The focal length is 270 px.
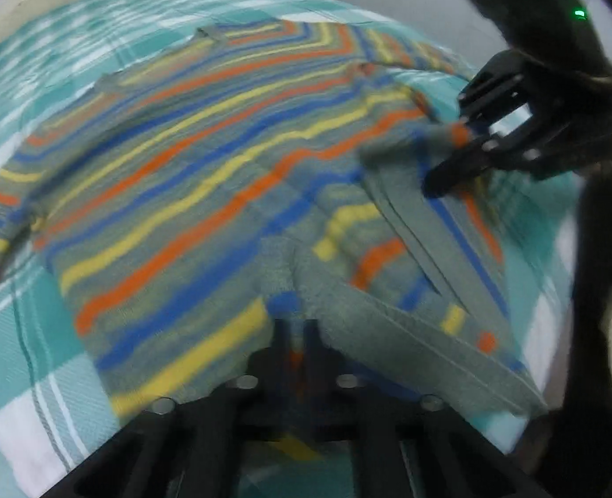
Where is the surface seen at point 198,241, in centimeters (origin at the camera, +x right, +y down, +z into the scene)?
(-5.4, -0.4, 12.9)

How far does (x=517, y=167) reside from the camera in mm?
112

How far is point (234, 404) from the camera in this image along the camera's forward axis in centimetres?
6.5

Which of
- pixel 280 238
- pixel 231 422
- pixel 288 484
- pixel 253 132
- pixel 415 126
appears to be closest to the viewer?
pixel 231 422

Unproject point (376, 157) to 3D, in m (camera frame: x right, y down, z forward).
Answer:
(0.046, -0.059, 0.165)

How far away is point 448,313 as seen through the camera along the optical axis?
0.124 meters

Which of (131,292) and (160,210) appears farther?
(160,210)

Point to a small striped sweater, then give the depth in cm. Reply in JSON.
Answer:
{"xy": [190, 177], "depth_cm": 14.9}

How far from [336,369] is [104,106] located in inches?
11.42

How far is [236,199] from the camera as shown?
14.4 centimetres

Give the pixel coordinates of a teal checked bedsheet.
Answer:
(22,407)

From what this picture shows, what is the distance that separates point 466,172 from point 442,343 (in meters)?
0.096

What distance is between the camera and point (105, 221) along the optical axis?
0.128 metres

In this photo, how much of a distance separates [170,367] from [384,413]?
0.089 meters

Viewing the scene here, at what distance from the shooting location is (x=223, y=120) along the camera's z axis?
177mm

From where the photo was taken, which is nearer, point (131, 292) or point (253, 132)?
point (131, 292)

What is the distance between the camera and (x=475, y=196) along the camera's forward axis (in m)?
0.171

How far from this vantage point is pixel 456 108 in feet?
0.776

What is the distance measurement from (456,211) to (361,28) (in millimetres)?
376
